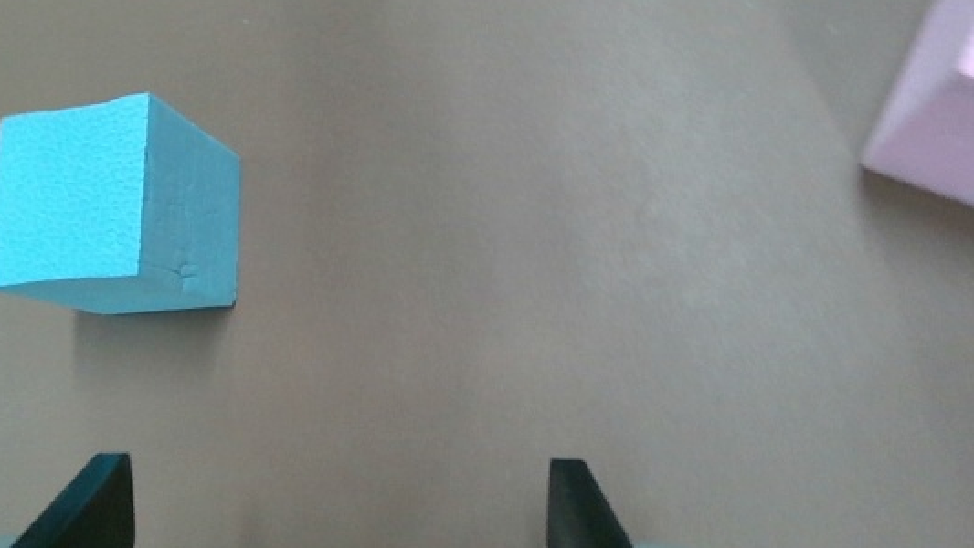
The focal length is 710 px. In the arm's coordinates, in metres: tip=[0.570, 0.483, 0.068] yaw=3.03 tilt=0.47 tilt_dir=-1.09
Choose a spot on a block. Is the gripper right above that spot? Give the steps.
Block: pixel (116, 194)
Where the gripper would land: (422, 453)
Error right in the image: about -0.079 m
Error up in the image: about 0.081 m
Image right, in the arm's axes = (cos(yaw), sin(yaw)) = (cos(3.03), sin(3.03)) = (-0.994, 0.111)
Image up, in the arm's axes = (-sin(yaw), cos(yaw)) = (-0.111, -0.994)
Move = error right * image right + error up * image up = -0.079 * (-0.994, 0.111) + 0.081 * (-0.111, -0.994) = (0.070, -0.089) m
New position = tip + move = (0.570, 0.483) + (0.070, -0.089) = (0.640, 0.394) m
Distance to move = sqrt(0.070^2 + (-0.089)^2) = 0.113 m
Lined up (within 0.02 m)? 0.113 >= 0.02, so no
